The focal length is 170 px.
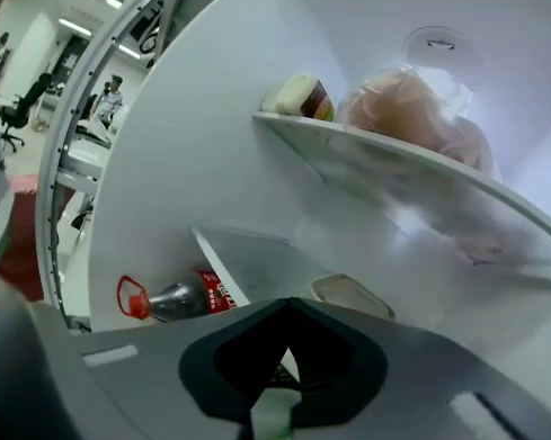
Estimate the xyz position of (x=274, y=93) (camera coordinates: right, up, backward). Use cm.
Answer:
(-0.5, 17.3, -20.2)

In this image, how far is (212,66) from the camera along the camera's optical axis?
16.3 cm

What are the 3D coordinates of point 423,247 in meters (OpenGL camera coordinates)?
(0.291, -0.056, -0.265)

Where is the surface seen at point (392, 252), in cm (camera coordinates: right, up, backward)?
(24.3, -7.0, -30.4)

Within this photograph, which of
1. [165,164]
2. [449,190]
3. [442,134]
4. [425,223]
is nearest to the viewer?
[442,134]

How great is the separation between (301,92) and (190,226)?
0.24 m

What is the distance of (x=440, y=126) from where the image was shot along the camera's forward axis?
0.08 meters

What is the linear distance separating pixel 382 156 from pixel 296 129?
0.355 ft

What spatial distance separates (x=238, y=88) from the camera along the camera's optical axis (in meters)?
0.20

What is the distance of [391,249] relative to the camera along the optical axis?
1.006 ft

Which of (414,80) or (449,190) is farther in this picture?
(449,190)

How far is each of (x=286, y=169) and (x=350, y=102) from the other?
8.34 inches

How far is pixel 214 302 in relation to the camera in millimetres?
251

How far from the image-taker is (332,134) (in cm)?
15.1

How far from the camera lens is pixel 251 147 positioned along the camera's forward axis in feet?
0.85

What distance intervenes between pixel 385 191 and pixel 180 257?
353 mm

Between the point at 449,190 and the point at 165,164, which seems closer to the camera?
the point at 449,190

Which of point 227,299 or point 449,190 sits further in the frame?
point 227,299

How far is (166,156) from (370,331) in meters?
0.26

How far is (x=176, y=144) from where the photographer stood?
19.2 centimetres

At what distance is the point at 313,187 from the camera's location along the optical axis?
41.4cm

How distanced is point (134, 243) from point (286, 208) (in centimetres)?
29.9

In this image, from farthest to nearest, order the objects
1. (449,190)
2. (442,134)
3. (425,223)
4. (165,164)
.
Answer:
(425,223)
(165,164)
(449,190)
(442,134)
